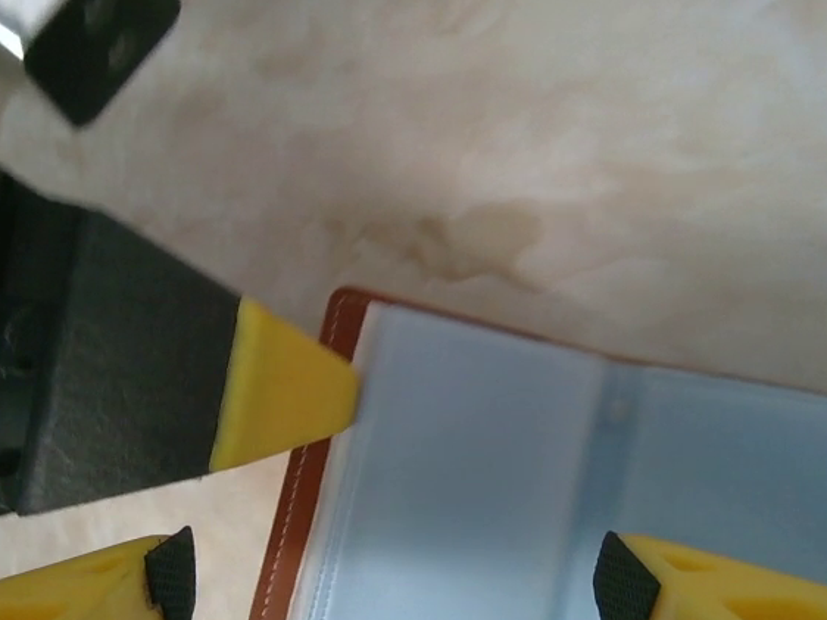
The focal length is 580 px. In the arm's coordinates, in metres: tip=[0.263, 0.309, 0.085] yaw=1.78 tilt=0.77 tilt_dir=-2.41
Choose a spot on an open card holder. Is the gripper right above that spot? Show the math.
Open card holder: pixel (508, 486)
Where the gripper would land: (487, 530)
Gap right in the picture ≈ 0.005 m
Gap up in the picture ≈ 0.011 m
Picture right, in the arm's axes = (cos(yaw), sin(yaw)) = (cos(1.78), sin(1.78)) = (-0.208, 0.978)
Picture up, in the arm's axes = (-sin(yaw), cos(yaw)) = (-0.978, -0.208)
Move = gap right × picture right + gap up × picture up = 0.005 × (-0.208, 0.978) + 0.011 × (-0.978, -0.208) = (-0.012, 0.003) m
Target = tip + move = (0.263, 0.309) + (-0.012, 0.003) = (0.251, 0.312) m
Distance to move = √((-0.012)² + 0.003²) = 0.012 m
Lined up (within 0.02 m)? 0.012 < 0.02, so yes
